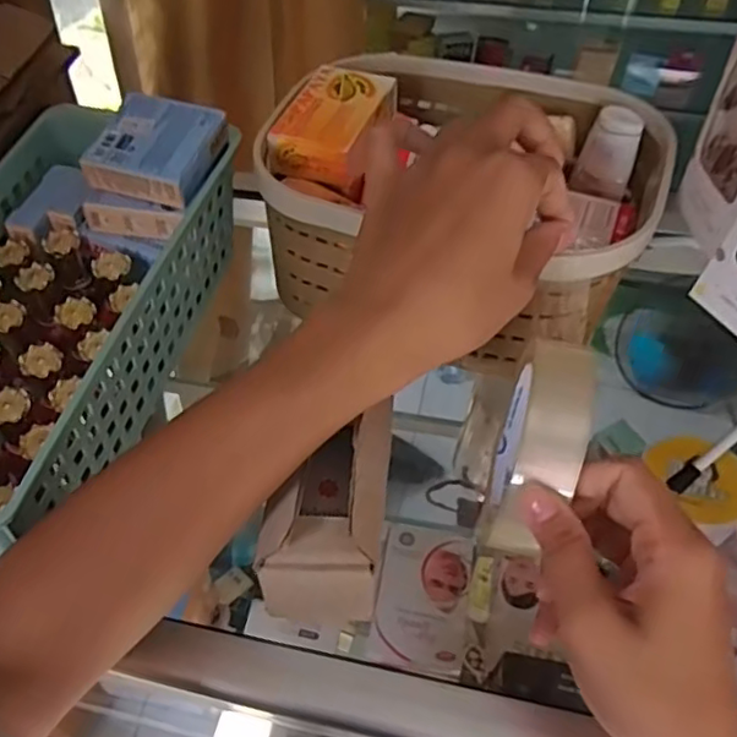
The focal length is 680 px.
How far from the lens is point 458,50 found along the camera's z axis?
5.588ft

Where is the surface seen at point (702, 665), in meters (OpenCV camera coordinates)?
(0.112, 0.103, 0.240)

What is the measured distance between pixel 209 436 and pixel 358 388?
59 mm

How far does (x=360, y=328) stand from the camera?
0.854ft

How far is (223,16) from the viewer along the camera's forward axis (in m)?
1.048

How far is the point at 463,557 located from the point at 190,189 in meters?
0.355

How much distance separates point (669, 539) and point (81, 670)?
9.02 inches

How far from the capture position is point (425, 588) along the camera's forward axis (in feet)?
1.785

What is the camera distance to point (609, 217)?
1.407 ft

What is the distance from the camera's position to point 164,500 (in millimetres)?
252

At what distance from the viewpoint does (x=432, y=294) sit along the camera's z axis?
0.268 metres

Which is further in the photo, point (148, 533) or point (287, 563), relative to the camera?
point (287, 563)

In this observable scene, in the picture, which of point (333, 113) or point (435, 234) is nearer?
point (435, 234)

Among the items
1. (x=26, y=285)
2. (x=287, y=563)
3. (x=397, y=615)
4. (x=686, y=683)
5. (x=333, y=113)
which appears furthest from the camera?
(x=397, y=615)

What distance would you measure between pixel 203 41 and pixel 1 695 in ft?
3.316

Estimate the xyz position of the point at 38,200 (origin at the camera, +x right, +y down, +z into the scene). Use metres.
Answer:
(-0.213, -0.106, 0.430)

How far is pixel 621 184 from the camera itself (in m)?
0.439

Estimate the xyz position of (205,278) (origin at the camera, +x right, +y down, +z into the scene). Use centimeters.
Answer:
(-10.6, -5.5, 43.6)

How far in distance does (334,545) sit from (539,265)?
0.479 feet

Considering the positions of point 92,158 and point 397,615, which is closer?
point 92,158

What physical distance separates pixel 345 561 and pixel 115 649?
0.334 ft

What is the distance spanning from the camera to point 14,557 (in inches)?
9.77

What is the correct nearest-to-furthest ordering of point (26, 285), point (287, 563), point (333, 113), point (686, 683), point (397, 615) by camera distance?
point (686, 683), point (287, 563), point (26, 285), point (333, 113), point (397, 615)
